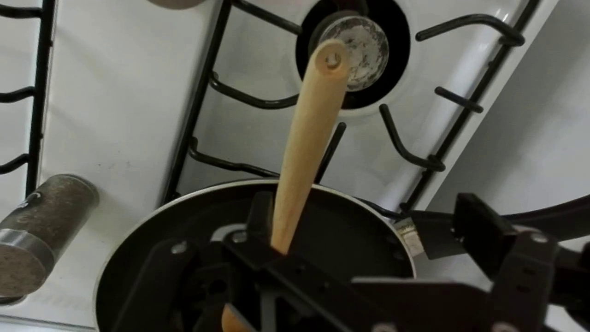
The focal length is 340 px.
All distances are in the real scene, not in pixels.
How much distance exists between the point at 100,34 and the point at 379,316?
260mm

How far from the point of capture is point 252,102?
24.9 cm

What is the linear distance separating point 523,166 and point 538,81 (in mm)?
90

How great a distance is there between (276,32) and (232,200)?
0.139 metres

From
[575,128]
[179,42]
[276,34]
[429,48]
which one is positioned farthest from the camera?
[575,128]

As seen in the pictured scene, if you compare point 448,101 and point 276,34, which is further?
point 448,101

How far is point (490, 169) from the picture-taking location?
14.65 inches

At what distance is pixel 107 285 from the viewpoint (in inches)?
9.86

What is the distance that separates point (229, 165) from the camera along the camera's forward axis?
277 millimetres

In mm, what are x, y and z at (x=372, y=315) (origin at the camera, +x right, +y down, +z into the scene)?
(16, 32, 73)

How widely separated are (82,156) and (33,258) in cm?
9.5

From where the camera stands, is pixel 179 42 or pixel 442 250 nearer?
pixel 179 42

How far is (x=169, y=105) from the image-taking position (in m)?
0.266

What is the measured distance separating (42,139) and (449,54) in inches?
13.68

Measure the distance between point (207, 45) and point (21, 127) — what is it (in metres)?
0.168

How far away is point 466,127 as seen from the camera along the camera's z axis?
312 millimetres

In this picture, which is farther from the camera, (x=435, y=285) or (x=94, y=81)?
(x=94, y=81)

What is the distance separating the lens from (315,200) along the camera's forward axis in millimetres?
248

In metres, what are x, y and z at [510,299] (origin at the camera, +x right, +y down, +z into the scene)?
(0.049, 0.030, 0.078)

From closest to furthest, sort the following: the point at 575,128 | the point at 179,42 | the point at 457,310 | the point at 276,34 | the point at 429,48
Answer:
the point at 457,310
the point at 179,42
the point at 276,34
the point at 429,48
the point at 575,128

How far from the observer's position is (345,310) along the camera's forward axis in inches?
2.93

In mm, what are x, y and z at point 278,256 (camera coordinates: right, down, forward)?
(-6, 26, 97)

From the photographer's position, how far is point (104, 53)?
0.244 meters
